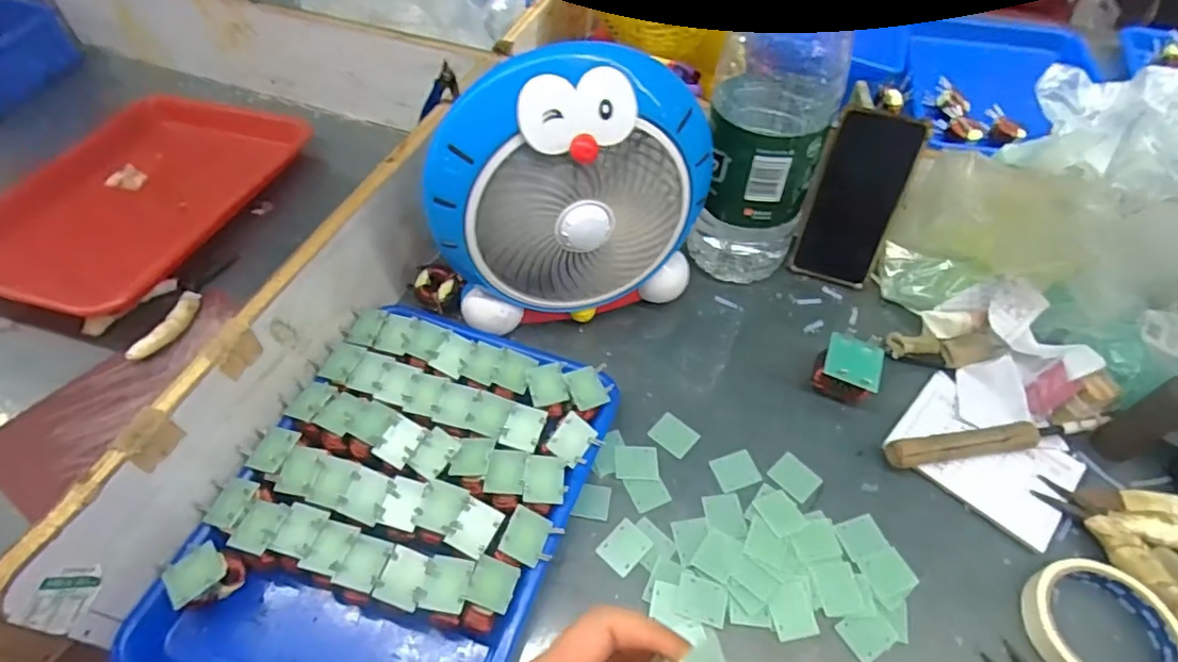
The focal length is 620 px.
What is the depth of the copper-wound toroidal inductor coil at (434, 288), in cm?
60.5
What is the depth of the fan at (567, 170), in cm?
52.0
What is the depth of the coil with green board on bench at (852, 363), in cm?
54.5
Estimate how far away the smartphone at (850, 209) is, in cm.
59.9
